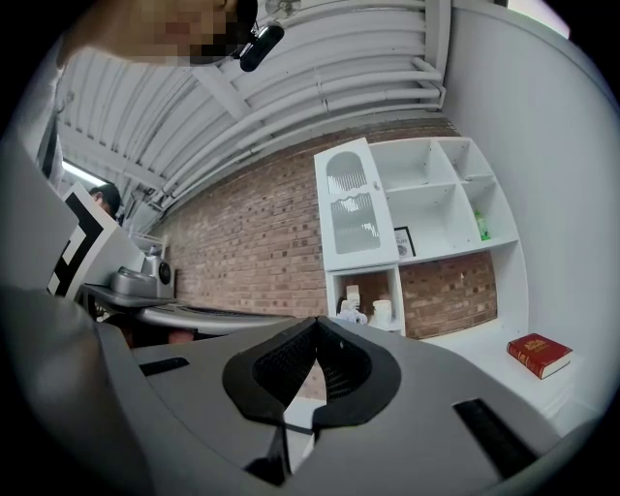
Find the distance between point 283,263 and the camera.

105.1 cm

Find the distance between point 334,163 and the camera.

71.7 cm

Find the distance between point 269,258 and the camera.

109.8 cm

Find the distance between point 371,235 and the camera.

57.3 cm

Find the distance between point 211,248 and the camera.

137.5 cm

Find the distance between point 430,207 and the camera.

72.0 cm

